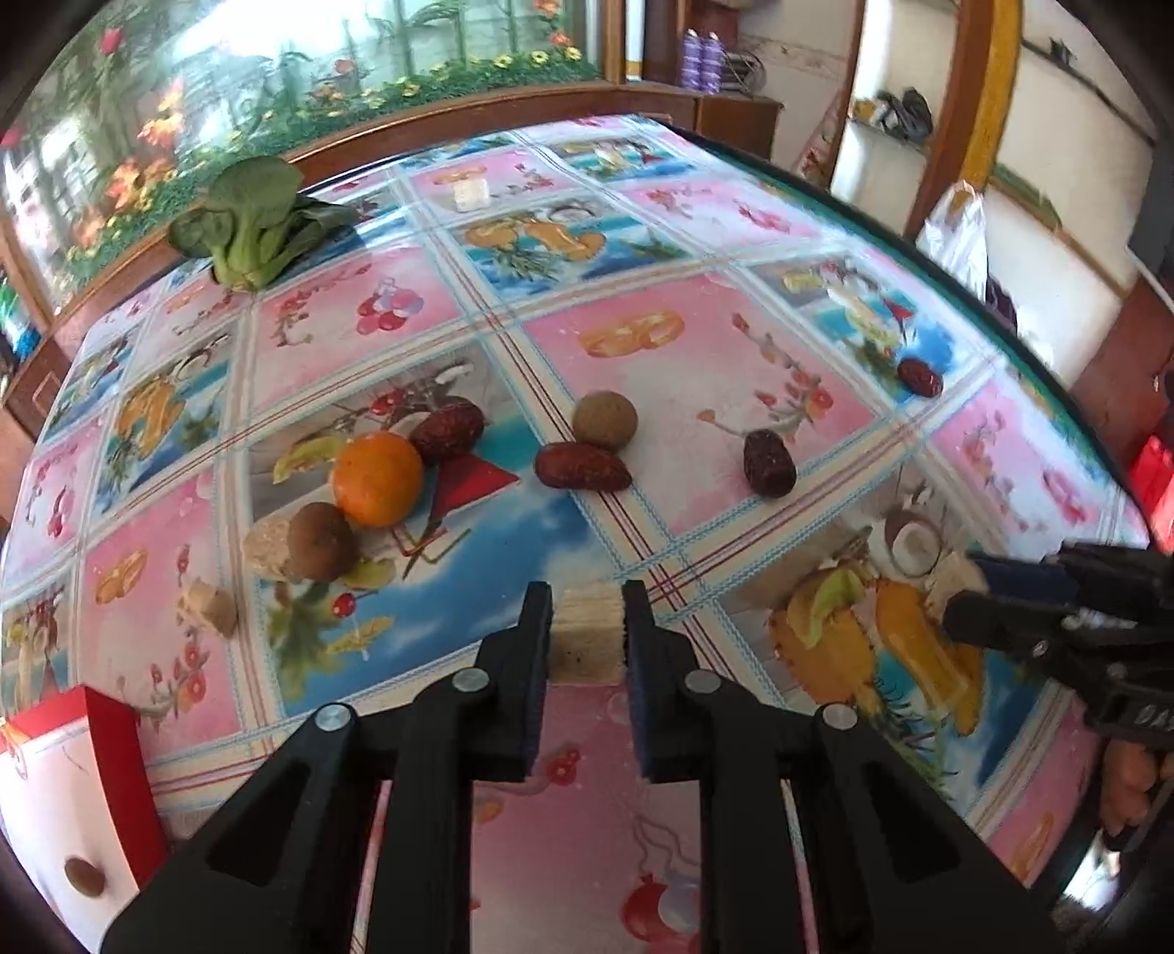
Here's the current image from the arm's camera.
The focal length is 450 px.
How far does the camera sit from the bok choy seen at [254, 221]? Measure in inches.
8.5 in
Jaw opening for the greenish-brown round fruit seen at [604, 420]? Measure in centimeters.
2.3 cm
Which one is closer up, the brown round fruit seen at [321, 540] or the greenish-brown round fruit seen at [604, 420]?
The brown round fruit
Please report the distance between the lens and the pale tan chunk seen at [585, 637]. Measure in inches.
4.2 in
